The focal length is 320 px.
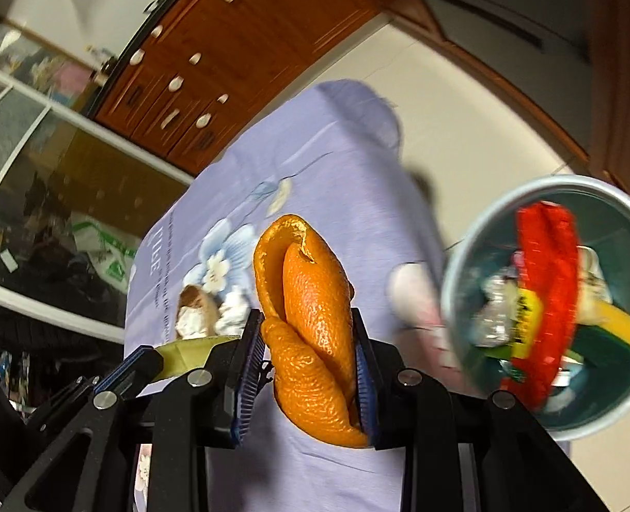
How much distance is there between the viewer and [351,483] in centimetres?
20.3

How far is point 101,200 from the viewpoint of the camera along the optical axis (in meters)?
1.44

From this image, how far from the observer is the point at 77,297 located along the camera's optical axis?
1.61 meters

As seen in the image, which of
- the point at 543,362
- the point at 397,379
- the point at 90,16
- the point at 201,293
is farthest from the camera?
the point at 90,16

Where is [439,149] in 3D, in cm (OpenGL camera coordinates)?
(35.2, 29.7, -80.9)

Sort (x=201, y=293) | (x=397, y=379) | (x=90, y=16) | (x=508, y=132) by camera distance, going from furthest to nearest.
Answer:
(x=90, y=16) → (x=508, y=132) → (x=201, y=293) → (x=397, y=379)

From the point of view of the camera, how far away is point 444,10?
57.8cm

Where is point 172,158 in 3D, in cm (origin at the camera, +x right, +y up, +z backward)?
(-71.4, 48.3, -142.6)

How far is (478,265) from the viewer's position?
0.964 feet

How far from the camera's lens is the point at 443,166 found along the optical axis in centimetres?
78.5

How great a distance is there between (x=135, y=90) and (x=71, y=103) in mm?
447

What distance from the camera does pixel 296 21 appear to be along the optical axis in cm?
103.9

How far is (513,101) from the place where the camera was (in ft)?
2.24

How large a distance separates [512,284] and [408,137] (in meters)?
0.71

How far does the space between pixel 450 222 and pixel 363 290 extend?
0.56 m

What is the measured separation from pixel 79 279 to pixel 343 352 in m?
2.28

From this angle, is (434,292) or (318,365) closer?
(318,365)

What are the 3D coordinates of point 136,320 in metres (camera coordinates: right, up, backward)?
(-0.351, -0.130, -0.546)

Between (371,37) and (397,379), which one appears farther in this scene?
(371,37)

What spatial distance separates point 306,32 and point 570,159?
1.10 meters

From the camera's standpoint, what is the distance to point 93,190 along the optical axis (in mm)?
1364

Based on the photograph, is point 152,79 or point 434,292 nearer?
point 434,292

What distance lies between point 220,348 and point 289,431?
20.8 centimetres
